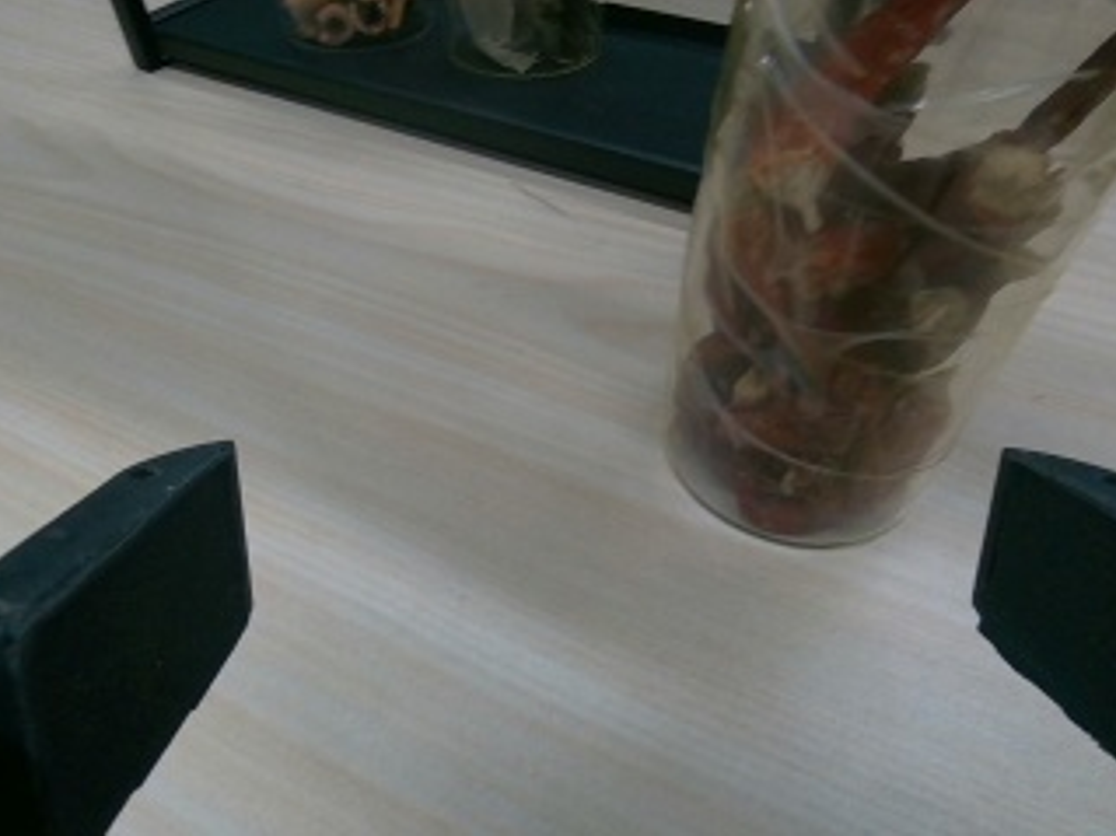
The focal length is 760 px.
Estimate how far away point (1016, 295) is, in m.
0.13
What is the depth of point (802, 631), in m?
0.16
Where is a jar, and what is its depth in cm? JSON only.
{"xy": [886, 274], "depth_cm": 12.3}
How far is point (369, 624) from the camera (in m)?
0.16
